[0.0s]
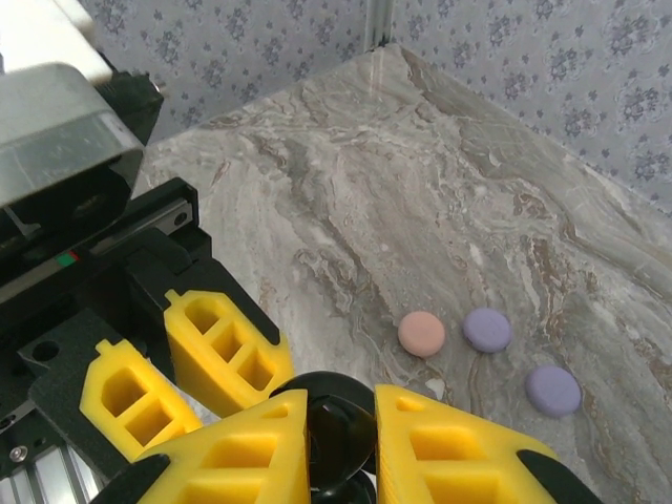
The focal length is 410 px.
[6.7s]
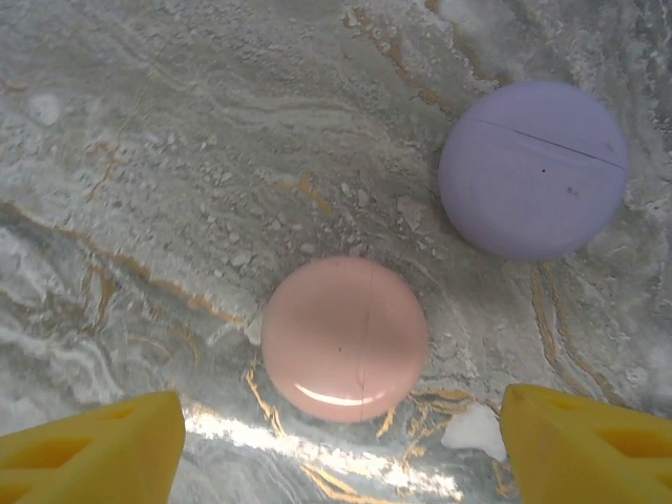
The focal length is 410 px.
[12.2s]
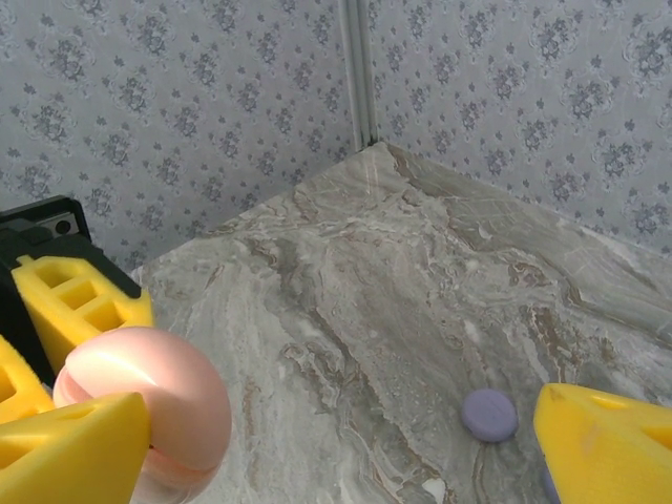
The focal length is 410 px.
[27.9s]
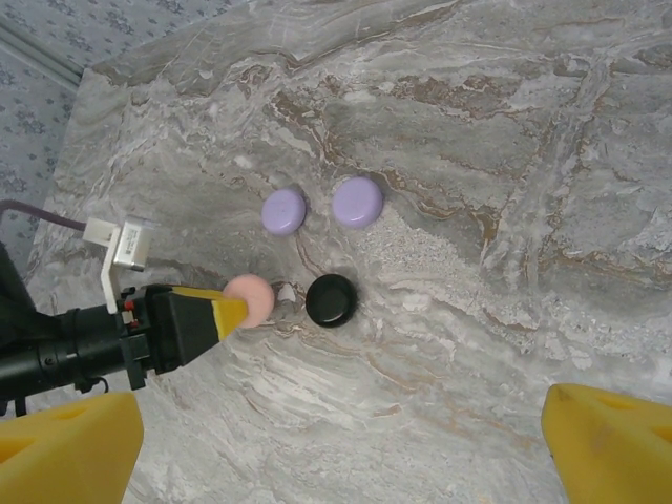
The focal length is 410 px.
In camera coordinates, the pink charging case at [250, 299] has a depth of 37.7 centimeters.
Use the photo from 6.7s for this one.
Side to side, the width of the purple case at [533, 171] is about 4.8 centimeters.
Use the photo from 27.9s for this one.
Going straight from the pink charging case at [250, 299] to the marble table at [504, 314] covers 21.7 centimeters.
